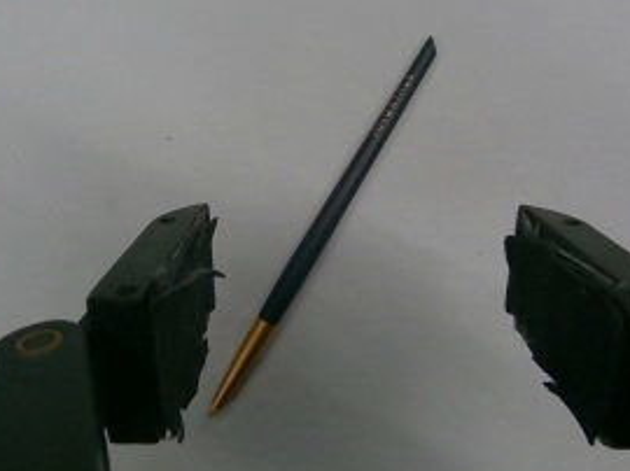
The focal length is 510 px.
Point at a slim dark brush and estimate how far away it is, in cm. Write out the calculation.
Location: (334, 208)
Opposite edges: (211, 411), (434, 45)
Size in the image = sqrt((434 - 211)^2 + (411 - 45)^2) = 429 px
Real size: about 14.4 cm
Depth = focal length * real size / size in the image = 510 * 14.4 / 429 = 17.1 cm
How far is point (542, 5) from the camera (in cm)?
16.5
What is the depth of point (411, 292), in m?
0.170
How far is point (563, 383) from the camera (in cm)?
8.4
